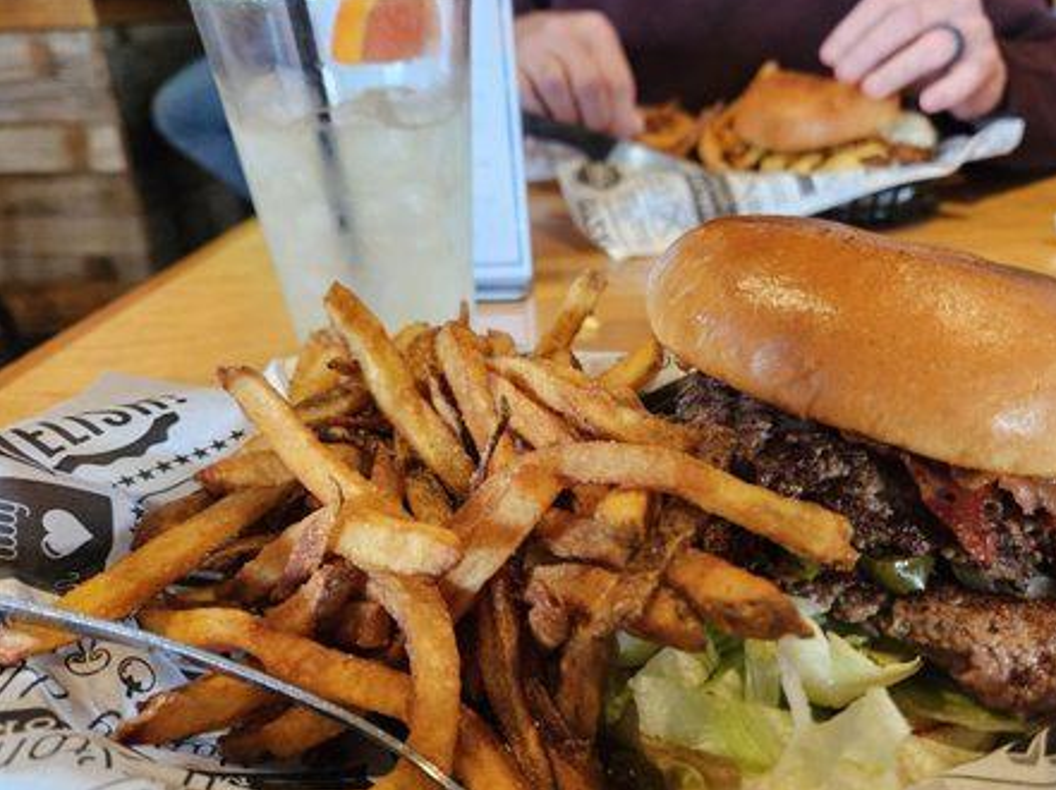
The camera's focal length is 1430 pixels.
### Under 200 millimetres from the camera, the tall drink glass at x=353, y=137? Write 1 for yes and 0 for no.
0

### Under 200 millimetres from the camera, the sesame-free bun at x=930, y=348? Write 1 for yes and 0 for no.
0

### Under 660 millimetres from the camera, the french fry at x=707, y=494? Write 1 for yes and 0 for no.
1

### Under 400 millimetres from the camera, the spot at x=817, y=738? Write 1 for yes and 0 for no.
1

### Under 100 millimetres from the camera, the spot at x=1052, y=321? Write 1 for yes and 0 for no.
0

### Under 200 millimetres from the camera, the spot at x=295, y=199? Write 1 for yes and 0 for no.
0

